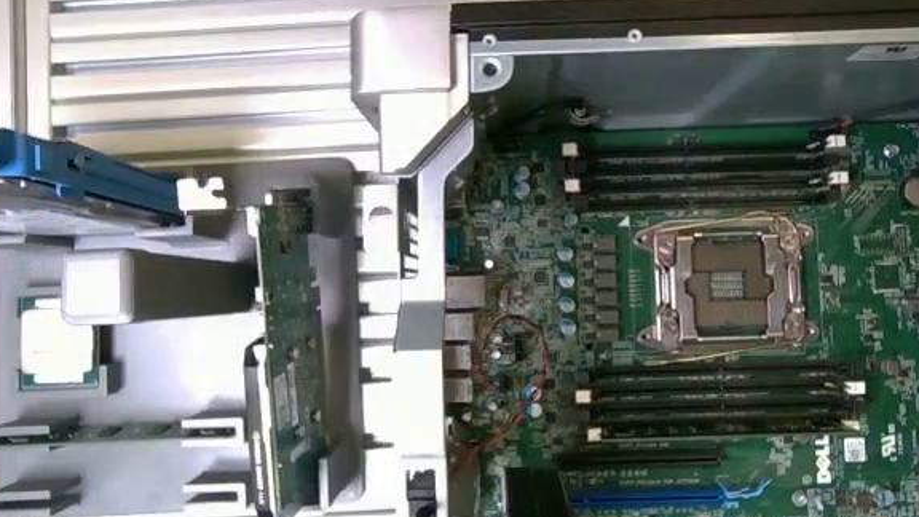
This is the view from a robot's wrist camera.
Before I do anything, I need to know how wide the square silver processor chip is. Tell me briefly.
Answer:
The square silver processor chip is approximately 1.8 in in width.
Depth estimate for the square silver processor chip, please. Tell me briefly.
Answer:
The depth of the square silver processor chip is 14.1 in.
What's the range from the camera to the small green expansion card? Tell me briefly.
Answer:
The camera is separated from the small green expansion card by 12.3 in.
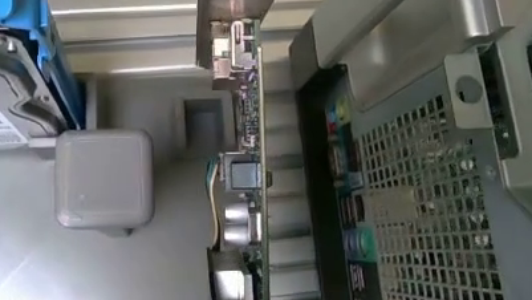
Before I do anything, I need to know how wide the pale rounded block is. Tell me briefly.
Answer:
The pale rounded block is approximately 1.1 in in width.
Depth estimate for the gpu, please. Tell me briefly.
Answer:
The depth of the gpu is 5.5 in.
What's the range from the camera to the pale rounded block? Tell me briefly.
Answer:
The camera is separated from the pale rounded block by 5.9 in.
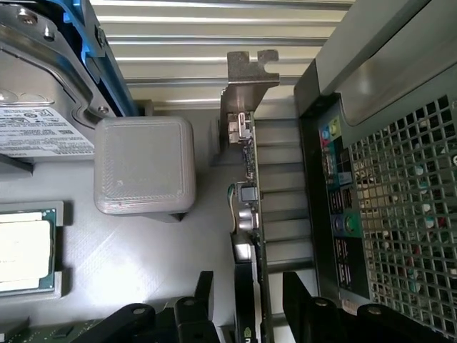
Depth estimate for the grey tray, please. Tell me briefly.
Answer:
The depth of the grey tray is 8.0 in.
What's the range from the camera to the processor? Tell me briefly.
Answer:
The camera is separated from the processor by 7.2 in.
